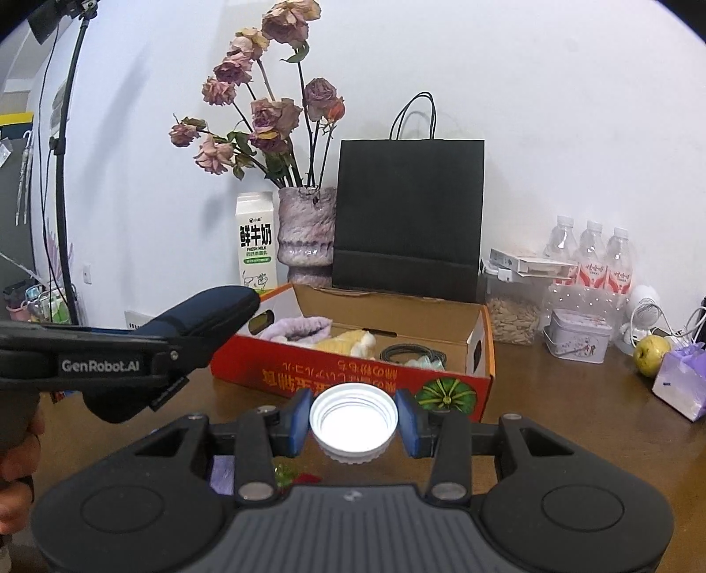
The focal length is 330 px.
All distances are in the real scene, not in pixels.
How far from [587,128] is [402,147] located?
37.4 centimetres

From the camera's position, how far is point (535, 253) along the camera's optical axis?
54.8 centimetres

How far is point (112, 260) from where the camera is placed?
1.045 m

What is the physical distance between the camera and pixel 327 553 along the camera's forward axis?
4.1 cm

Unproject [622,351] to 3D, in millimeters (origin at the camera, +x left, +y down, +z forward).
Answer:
(-509, 64, 467)

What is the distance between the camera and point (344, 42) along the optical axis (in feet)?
1.739

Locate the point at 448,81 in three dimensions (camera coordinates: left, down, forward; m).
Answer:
(-0.184, -0.460, 0.495)

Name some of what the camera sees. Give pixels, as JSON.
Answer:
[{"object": "red box", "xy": [353, 375]}]

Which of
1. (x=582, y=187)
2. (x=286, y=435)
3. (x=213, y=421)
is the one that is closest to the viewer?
(x=286, y=435)

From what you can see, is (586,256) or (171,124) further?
(171,124)

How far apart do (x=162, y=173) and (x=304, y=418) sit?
1034 mm

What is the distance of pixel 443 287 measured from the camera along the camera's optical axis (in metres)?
0.521

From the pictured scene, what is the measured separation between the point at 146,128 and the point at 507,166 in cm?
107.6

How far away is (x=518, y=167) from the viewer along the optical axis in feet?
1.669

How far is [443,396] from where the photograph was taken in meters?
0.292

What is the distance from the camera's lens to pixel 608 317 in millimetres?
479

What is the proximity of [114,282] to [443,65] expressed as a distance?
1352mm

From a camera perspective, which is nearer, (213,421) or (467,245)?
(213,421)
